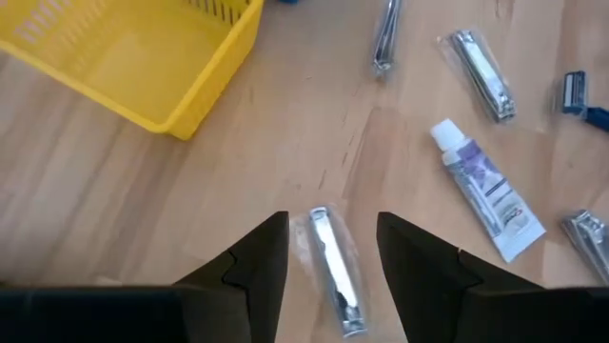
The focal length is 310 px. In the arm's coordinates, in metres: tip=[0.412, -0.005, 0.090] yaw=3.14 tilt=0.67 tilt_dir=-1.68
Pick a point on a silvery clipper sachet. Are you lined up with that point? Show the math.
Silvery clipper sachet: at (333, 274)
Spot straight below the gripper: (311, 250)
Error right in the picture ≈ 0.012 m
Error up in the picture ≈ -0.016 m
Picture right, in the arm's axes = (cos(yaw), sin(yaw)) = (cos(3.14), sin(3.14)) = (-1.000, 0.002)
Picture up, in the arm's axes = (-sin(yaw), cos(yaw)) = (-0.002, -1.000)
Move = error right × picture right + error up × picture up = 0.012 × (-1.000, 0.002) + (-0.016) × (-0.002, -1.000) = (-0.012, 0.016) m
Goal = tip + move = (0.412, -0.005) + (-0.012, 0.016) = (0.400, 0.011) m
Length of the move = √((-0.012)² + 0.016²) = 0.02000 m
Lined up (within 0.02 m)? 0.02000 ≥ 0.02, so no
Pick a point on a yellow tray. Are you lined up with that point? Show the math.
Yellow tray: at (134, 57)
Spot straight below the gripper: (311, 250)
Error right in the picture ≈ -0.126 m
Error up in the picture ≈ 0.131 m
Picture right, in the arm's axes = (cos(yaw), sin(yaw)) = (cos(3.14), sin(3.14)) = (-1.000, 0.002)
Picture up, in the arm's axes = (-sin(yaw), cos(yaw)) = (-0.002, -1.000)
Move = error right × picture right + error up × picture up = -0.126 × (-1.000, 0.002) + 0.131 × (-0.002, -1.000) = (0.126, -0.131) m
Goal = tip + move = (0.412, -0.005) + (0.126, -0.131) = (0.538, -0.136) m
Length of the move = √(0.126² + (-0.131)²) = 0.182 m
Lined up (within 0.02 m)? 0.182 ≥ 0.02, so no
